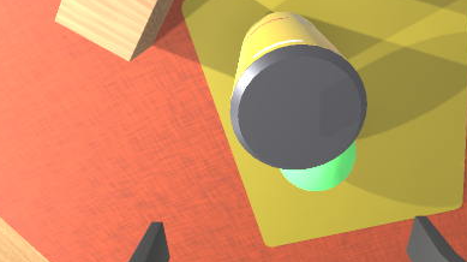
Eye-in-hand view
range to the cube from gripper tips	6.7 inches
remaining stroke from fingertips to the can	1.2 inches
side offset from the fingertips to the spot at (75, 146)	left by 7.4 inches
the spot at (75, 146) offset from the fingertips along pointing direction	6.0 inches
pre-approach TCP alignment for the can	right by 0.1 inches, then up by 2.2 inches
